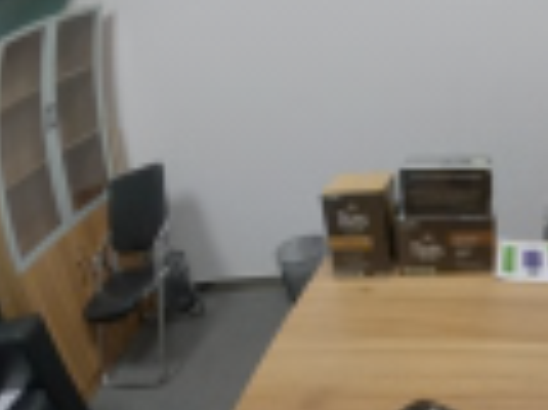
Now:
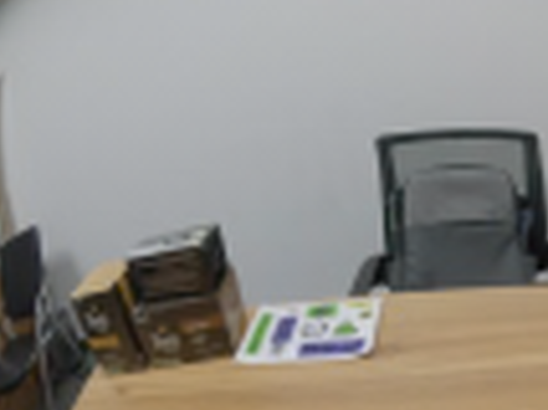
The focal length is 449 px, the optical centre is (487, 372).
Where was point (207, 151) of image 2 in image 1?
[361, 112]
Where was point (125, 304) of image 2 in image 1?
[389, 210]
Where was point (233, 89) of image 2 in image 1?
[392, 58]
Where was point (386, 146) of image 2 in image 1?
out of view
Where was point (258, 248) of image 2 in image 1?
hidden
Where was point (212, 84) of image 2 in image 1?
[370, 50]
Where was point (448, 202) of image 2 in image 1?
out of view
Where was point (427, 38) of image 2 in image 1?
out of view
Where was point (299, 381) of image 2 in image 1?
out of view
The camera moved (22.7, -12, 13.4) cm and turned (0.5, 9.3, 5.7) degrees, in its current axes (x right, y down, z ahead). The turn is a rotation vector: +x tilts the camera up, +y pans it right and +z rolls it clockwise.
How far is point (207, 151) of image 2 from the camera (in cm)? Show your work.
In image 1: (361, 112)
Lens distortion: too large to triangulate
Depth ≈ 131.7 cm
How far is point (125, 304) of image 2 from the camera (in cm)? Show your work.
In image 1: (389, 210)
Lens distortion: too large to triangulate
Depth ≈ 45.5 cm
